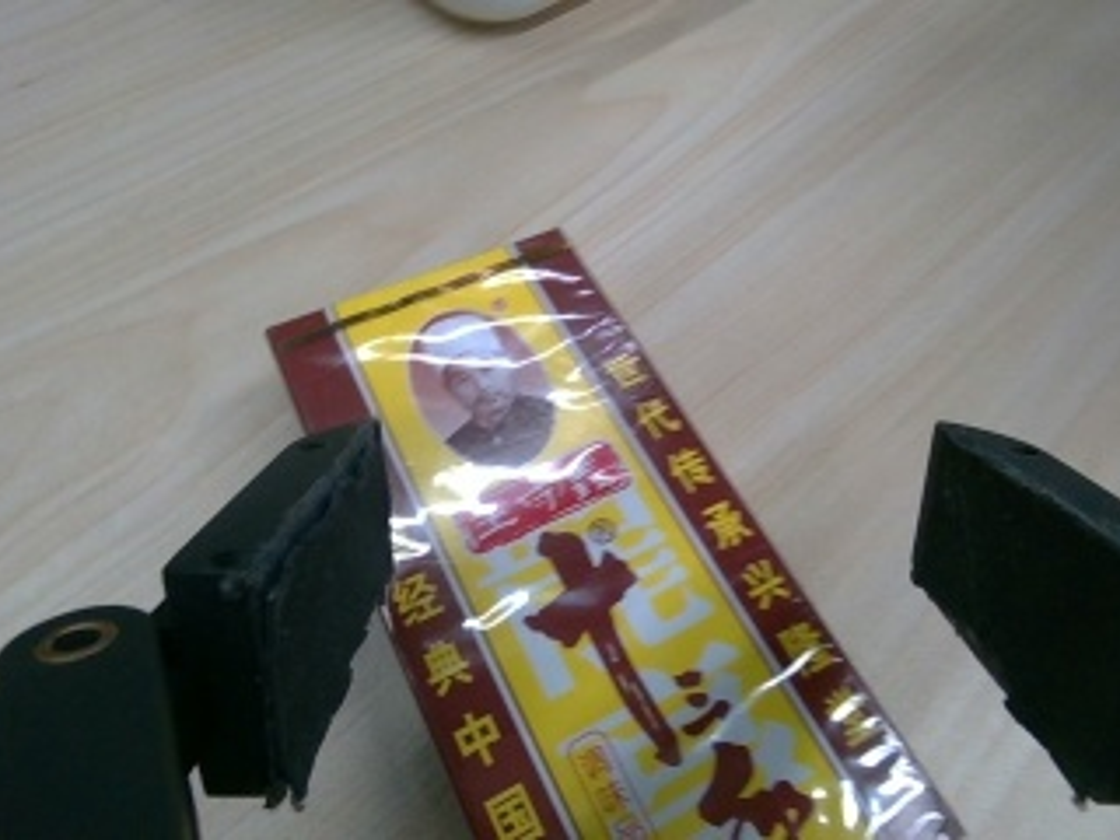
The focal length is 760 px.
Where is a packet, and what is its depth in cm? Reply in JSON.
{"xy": [645, 701], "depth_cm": 10.8}
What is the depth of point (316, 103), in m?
0.198
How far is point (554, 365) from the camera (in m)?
0.135
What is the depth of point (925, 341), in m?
0.175
